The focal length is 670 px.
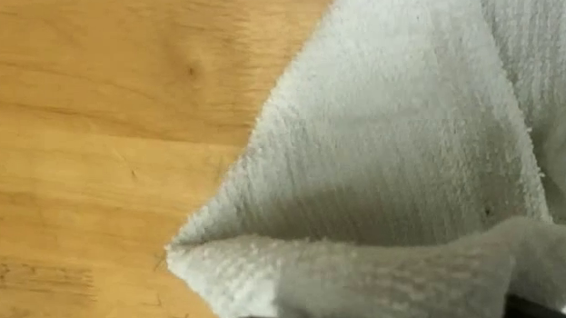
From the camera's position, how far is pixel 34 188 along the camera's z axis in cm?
33.9

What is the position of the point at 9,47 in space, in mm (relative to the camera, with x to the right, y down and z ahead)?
(-116, -47, 306)

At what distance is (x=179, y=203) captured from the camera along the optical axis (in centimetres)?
31.5

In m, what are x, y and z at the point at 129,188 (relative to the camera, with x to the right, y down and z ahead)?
(-0.071, 0.014, 0.320)

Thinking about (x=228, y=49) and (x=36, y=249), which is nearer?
(x=228, y=49)

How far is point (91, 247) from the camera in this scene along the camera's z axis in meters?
0.345

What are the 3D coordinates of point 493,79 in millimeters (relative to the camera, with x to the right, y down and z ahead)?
(71, -27, 222)

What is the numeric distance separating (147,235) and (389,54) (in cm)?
16.5

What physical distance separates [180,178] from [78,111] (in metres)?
0.053

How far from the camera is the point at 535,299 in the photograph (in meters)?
0.147

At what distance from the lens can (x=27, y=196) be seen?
343mm

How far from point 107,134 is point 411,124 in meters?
0.152

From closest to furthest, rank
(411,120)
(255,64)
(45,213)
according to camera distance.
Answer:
(411,120) < (255,64) < (45,213)

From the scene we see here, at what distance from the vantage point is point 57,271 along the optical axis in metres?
0.360

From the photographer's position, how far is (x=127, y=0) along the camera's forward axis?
277 mm

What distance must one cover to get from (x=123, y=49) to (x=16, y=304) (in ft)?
0.579

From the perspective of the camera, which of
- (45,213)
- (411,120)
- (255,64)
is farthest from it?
(45,213)

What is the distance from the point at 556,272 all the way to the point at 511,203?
0.247 ft

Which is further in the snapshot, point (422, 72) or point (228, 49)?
point (228, 49)

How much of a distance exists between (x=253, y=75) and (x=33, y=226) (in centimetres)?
15.3

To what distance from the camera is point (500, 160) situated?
0.222 m

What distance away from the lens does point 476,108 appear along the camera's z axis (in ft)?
0.725
